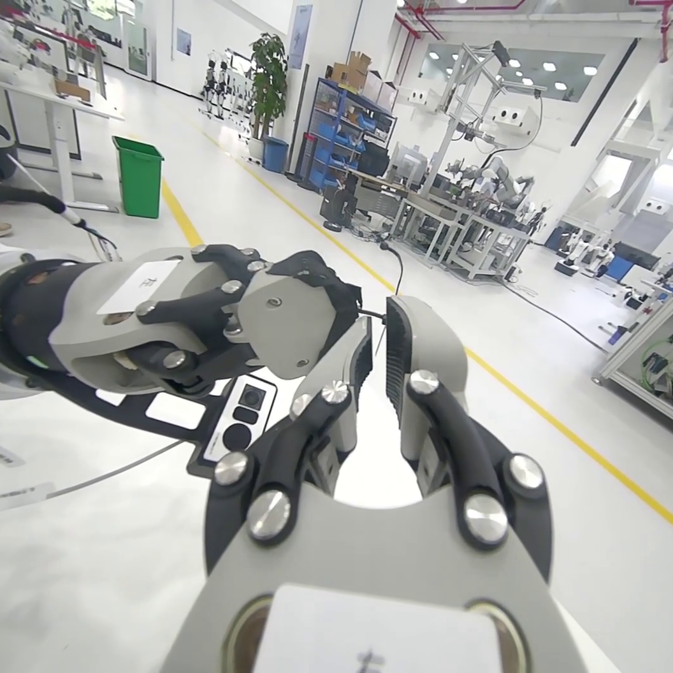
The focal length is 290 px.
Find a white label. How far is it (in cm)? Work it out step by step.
Location: (317, 629)
Endpoints: (265, 629), (494, 629)
Apparent size = 494 - 265 = 229 px
Actual size ≈ 3.4 cm
Depth = focal length * actual size / apparent size = 290 * 3.4 / 229 = 4.3 cm
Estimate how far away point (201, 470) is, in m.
0.177
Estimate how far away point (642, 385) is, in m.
2.431
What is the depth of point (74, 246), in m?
1.585
